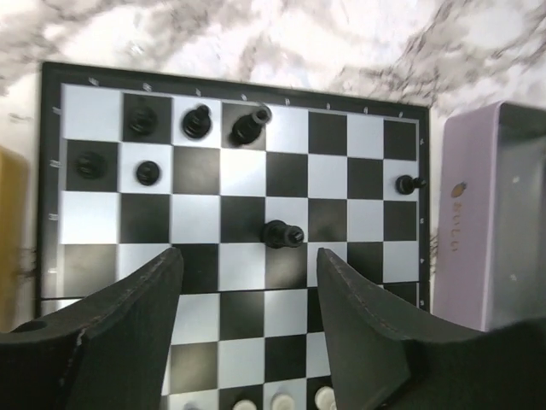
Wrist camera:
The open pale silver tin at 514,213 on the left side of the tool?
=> No.
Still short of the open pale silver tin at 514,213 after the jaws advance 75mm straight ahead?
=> Yes.
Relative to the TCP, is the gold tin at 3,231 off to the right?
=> No.
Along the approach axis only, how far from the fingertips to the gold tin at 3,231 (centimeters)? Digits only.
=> 3
